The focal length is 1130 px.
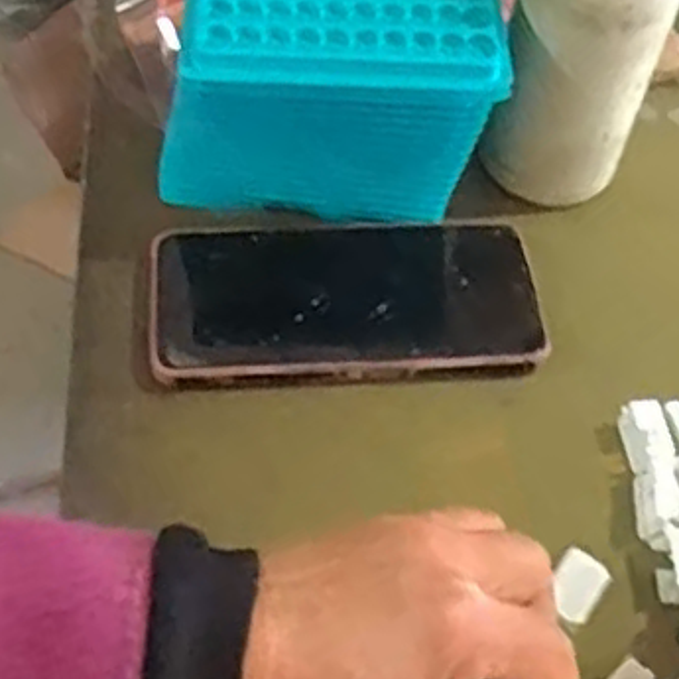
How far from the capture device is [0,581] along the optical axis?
0.32 metres

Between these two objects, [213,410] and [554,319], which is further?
[554,319]

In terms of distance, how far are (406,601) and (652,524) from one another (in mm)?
151

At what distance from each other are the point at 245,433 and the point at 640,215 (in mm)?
229

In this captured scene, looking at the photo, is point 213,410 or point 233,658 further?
point 213,410

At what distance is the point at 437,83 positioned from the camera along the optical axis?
44.4 centimetres

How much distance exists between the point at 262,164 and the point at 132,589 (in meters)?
0.22

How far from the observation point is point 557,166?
0.51m

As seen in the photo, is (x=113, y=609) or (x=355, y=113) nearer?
(x=113, y=609)

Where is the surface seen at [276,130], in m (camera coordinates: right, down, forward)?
(-0.026, -0.087, 0.466)

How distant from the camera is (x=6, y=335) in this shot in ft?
4.19

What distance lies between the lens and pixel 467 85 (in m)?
0.45

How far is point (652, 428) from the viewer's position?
451 millimetres

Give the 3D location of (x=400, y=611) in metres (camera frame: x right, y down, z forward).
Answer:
(0.017, 0.076, 0.322)

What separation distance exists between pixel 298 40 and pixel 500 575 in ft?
0.71

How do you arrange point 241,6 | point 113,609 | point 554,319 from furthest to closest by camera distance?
point 554,319 → point 241,6 → point 113,609

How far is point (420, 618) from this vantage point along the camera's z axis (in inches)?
12.64

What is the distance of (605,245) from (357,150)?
13.9cm

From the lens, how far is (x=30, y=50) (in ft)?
3.91

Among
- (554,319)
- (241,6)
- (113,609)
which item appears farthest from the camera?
(554,319)

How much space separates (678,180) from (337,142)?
193 millimetres

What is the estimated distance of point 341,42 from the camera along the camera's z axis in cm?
43.7

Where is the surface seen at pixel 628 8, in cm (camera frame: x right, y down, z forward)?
(11.5, -13.1, 43.9)
